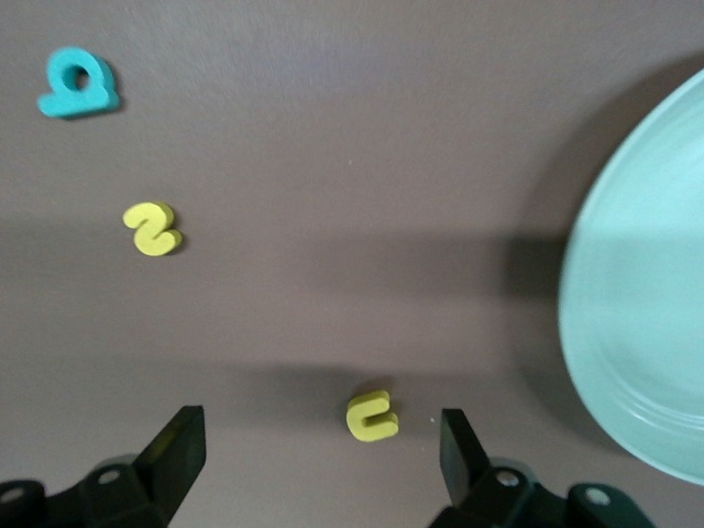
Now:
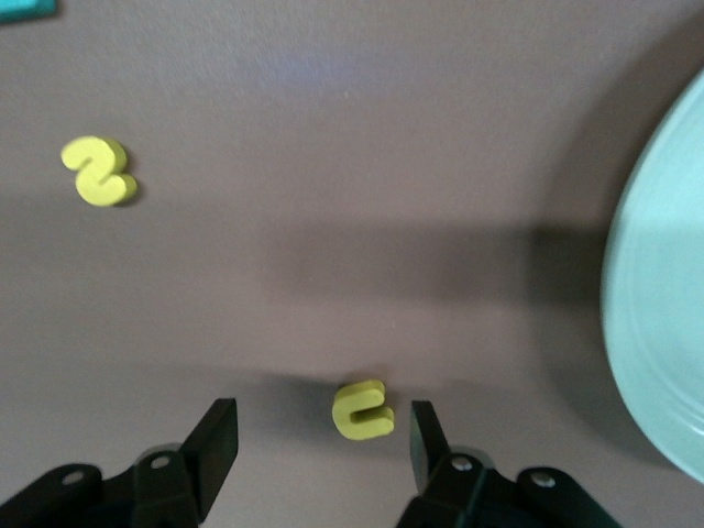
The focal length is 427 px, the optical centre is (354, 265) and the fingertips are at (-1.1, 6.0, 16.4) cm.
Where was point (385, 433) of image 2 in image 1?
[391, 435]
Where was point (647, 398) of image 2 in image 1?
[597, 388]
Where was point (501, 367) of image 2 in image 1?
[481, 365]
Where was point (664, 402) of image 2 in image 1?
[613, 391]
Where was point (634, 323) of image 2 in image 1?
[586, 322]
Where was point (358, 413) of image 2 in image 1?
[368, 418]
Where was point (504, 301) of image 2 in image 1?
[483, 302]
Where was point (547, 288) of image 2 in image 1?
[516, 291]
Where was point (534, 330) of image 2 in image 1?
[506, 329]
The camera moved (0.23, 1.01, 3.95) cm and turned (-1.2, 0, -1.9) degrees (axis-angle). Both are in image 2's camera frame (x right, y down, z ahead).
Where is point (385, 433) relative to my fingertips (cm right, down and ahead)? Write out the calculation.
Same point in image 1: (391, 435)
Lens distortion: small
Without the rotation = (391, 435) rotated by (1.2, 0, 1.9) degrees = (385, 426)
Shift in y = 426 - 433 = -7 px, too small to triangulate
Depth ≈ 19.0 cm
Right of the camera = (x - centre x) * depth / focal length = (385 - 354) * 19.0 / 427 = 1.4 cm
Down from the camera = (y - centre y) * depth / focal length = (433 - 265) * 19.0 / 427 = 7.5 cm
From the fingertips = (right, down, depth) - fingertips = (1.4, 7.5, 19.0) - (-1.1, 6.0, 16.4) = (2.5, 1.5, 2.6) cm
Between the fingers? no
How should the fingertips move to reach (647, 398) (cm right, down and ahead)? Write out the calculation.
Same point in image 1: (597, 388)
Lens distortion: small
Without the rotation = (597, 388) rotated by (1.2, 0, 1.9) degrees = (592, 386)
Shift in x = 592 - 647 = -55 px
Pixels from centre = 592 - 354 = 238 px
Depth = (focal length * move right - pixels from centre * move ahead) / shift = (427 * 0.23 - 238 * 3.95) / (-55) = (98.21 - 940.1) / (-55) = -841.89 / (-55) = 15.3 cm
Right of the camera = (x - centre x) * depth / focal length = (647 - 354) * 15.3 / 427 = 10.5 cm
Down from the camera = (y - centre y) * depth / focal length = (398 - 265) * 15.3 / 427 = 4.8 cm
From the fingertips = (right, down, depth) - fingertips = (10.5, 4.8, 15.3) - (-1.1, 6.0, 16.4) = (11.6, -1.2, -1.1) cm
Between the fingers? no
